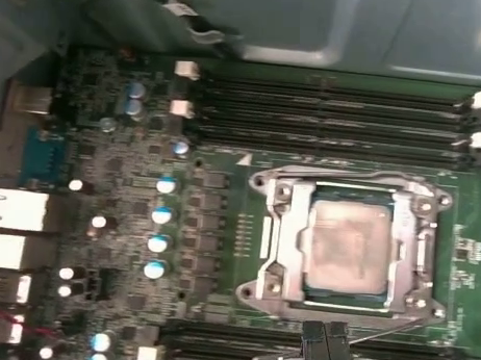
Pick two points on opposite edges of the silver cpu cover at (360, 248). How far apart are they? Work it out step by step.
True size ≈ 8.4 cm
Edge pixels: (262, 242), (433, 253)
Size in the image = √((433 - 262)² + (253 - 242)²) = 171 px
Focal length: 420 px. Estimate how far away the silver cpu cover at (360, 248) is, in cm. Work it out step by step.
Distance = focal length · true size / size in the image = 420 · 8.4 / 171 = 20.6 cm
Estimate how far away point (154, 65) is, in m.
0.218
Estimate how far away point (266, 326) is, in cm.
20.1
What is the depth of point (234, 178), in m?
0.210
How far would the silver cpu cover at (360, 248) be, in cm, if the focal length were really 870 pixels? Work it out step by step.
Distance = focal length · true size / size in the image = 870 · 8.4 / 171 = 42.7 cm
